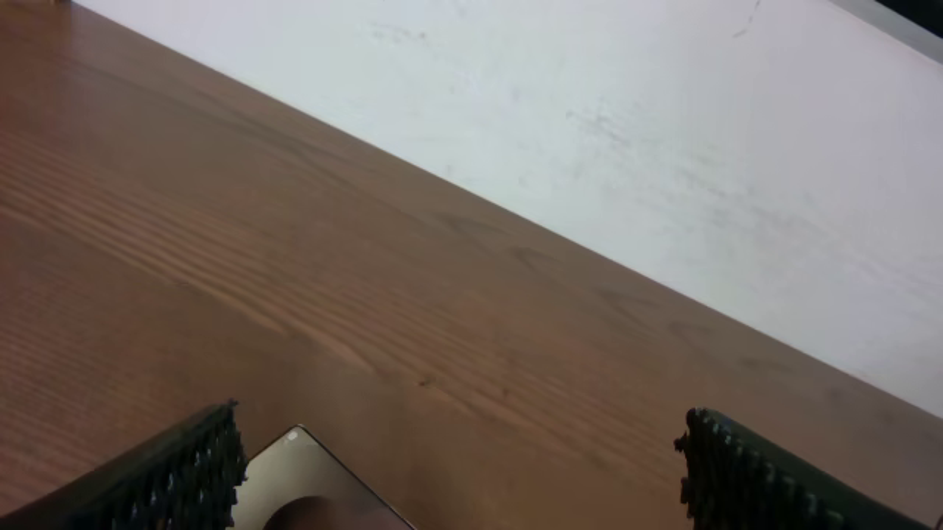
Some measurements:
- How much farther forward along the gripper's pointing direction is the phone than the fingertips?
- About 84 mm along the axis.
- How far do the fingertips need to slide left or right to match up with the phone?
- It comes to 82 mm to the left.
